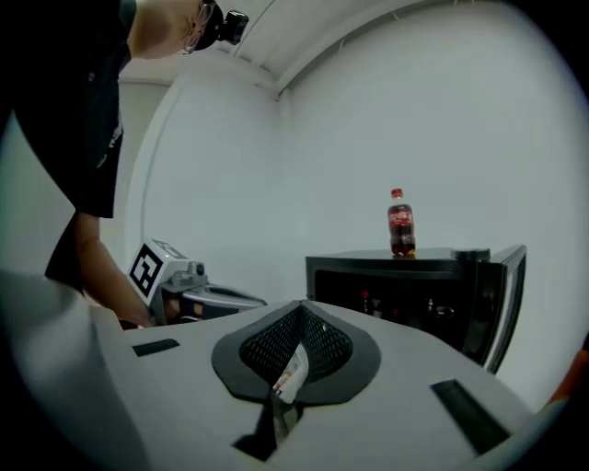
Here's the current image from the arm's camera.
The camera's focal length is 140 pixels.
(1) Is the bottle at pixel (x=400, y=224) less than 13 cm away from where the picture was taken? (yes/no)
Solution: no
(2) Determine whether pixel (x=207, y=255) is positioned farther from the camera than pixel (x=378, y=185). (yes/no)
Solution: yes
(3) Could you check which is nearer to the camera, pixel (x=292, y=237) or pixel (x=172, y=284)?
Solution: pixel (x=172, y=284)
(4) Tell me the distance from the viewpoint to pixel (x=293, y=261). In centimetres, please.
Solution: ~93.4 cm
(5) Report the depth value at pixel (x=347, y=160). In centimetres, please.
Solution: ~69.1 cm
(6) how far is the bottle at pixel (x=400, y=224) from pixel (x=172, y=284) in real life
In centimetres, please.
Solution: ~41.8 cm
